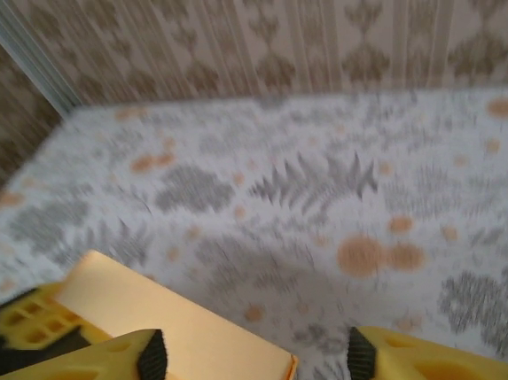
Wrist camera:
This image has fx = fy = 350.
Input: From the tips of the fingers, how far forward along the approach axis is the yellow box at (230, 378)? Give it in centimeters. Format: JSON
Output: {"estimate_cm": 5.5}
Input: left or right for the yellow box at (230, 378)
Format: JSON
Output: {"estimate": "left"}
